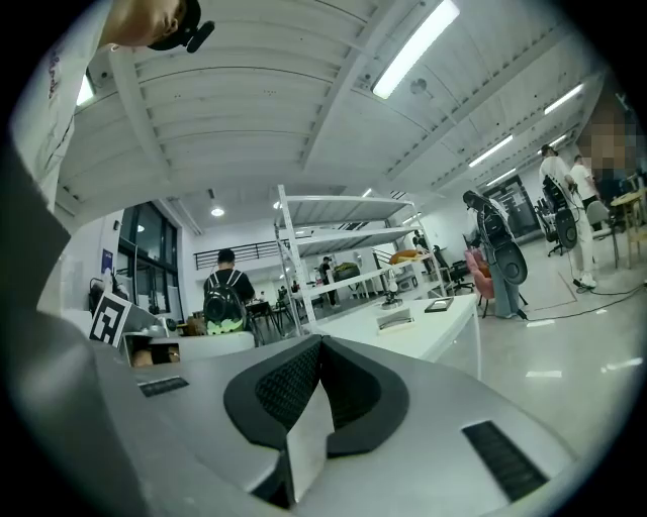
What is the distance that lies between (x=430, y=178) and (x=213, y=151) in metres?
4.690

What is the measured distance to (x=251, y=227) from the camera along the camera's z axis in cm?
658.5

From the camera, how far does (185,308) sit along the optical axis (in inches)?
167.23

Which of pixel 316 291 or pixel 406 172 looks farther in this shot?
pixel 406 172

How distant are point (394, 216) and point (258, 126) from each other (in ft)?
8.015

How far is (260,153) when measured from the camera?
175.8cm

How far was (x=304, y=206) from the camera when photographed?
150.8cm

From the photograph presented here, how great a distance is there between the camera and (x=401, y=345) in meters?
0.432

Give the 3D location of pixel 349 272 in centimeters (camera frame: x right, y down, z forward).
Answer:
(28.9, 15.7, 168.0)

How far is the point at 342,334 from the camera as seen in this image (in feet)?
2.418

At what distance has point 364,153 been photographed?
7.365ft

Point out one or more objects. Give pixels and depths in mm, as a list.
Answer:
- case (395, 320): 621 mm

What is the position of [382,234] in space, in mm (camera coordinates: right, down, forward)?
(714, -282, 1753)

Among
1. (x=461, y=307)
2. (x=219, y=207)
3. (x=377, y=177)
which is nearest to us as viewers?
(x=461, y=307)

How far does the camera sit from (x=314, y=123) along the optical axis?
152.6 cm

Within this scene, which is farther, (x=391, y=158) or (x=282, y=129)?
(x=391, y=158)

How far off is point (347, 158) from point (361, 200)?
3.987ft

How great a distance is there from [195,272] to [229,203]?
11.322 ft
